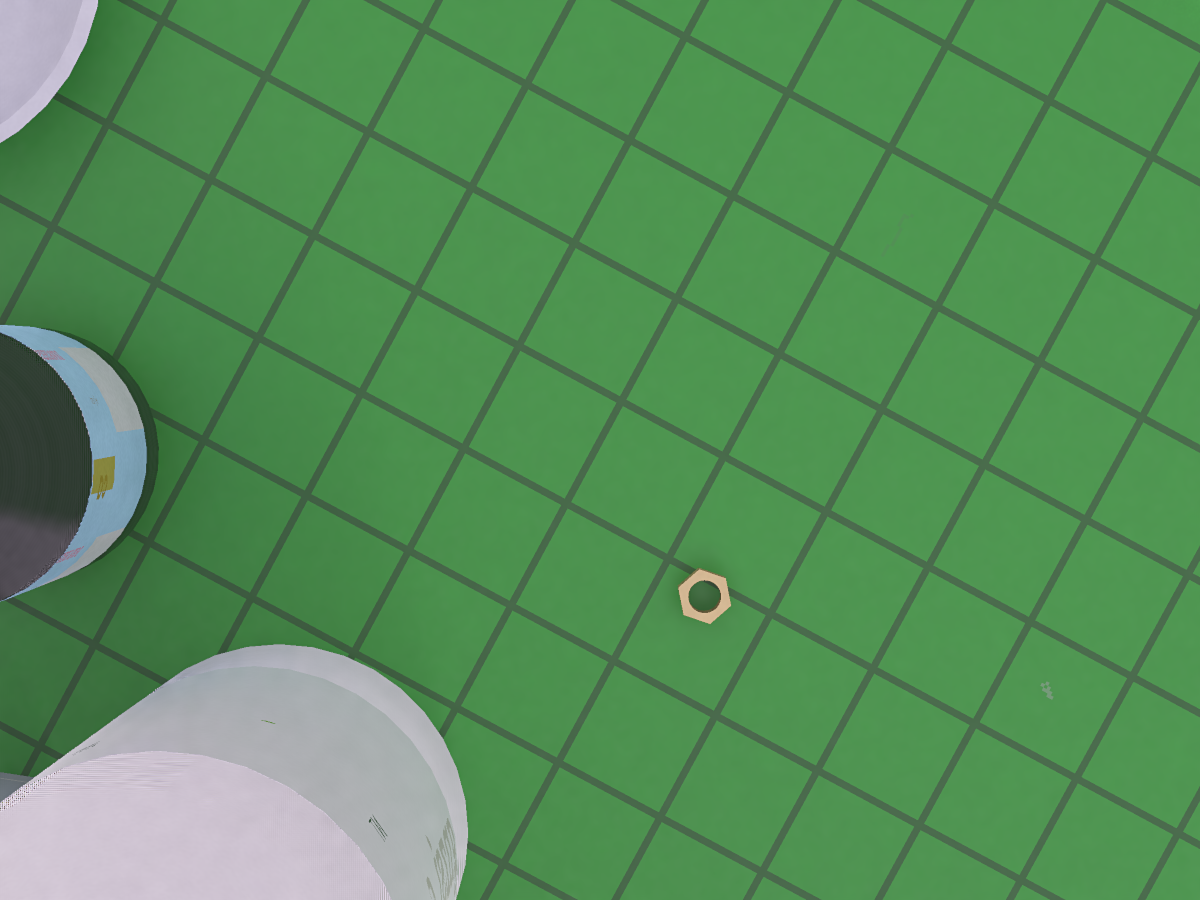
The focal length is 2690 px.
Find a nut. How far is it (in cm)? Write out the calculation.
Position in the image: (715, 610)
Edge pixels: (698, 568), (709, 623)
Span in pixels = sqrt((709 - 698)**2 + (623 - 568)**2) = 56 px
Actual span ~ 1.1 cm
Distance = focal length * actual span / span in pixels = 2690 * 1.1 / 56 = 52.8 cm
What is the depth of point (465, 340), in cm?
53.8
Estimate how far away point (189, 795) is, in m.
0.359
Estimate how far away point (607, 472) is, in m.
0.539
